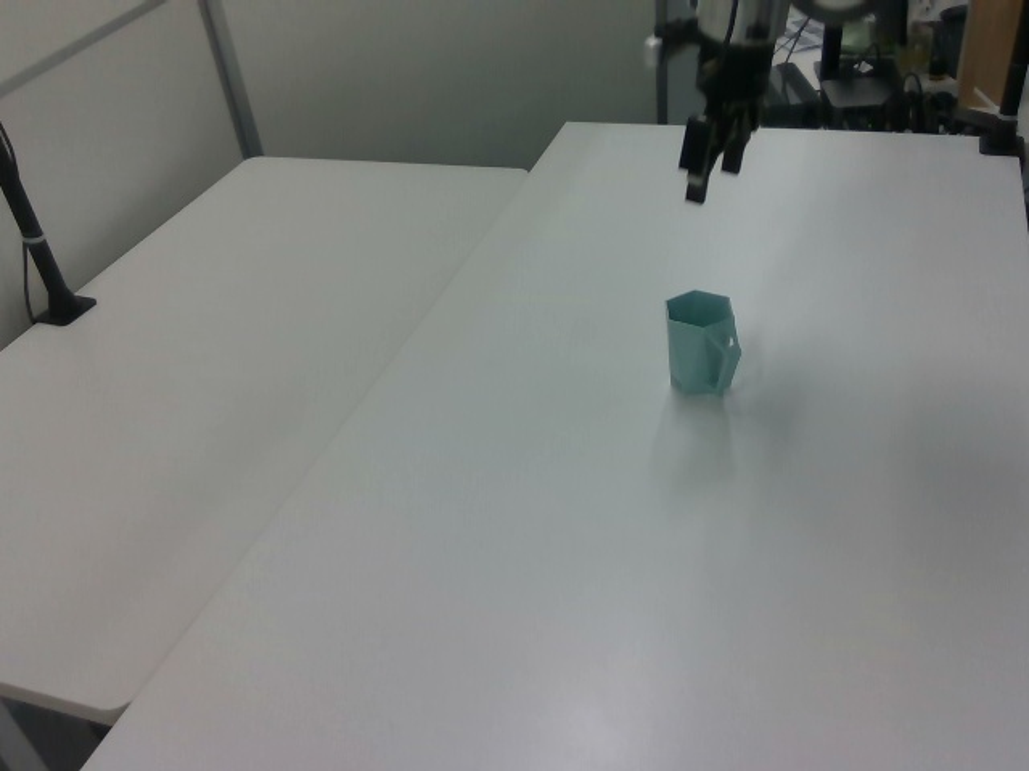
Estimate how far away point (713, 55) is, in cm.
99.5
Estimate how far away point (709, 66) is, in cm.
100.3
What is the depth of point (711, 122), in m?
1.000
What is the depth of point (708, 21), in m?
0.977
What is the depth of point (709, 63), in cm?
100.2
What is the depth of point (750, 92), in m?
1.006
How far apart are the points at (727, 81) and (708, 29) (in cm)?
5.5
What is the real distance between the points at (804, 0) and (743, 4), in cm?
10.2
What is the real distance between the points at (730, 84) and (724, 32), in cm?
5.4
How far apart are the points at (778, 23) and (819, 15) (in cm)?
10.9
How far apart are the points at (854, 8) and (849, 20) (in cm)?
1.6
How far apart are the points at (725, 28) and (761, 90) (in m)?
0.083
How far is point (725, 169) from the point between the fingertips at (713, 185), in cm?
4.4
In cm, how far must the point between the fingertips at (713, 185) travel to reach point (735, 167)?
4.5
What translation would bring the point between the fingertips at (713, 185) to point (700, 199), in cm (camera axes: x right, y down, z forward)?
-2.2, 2.4, -3.8
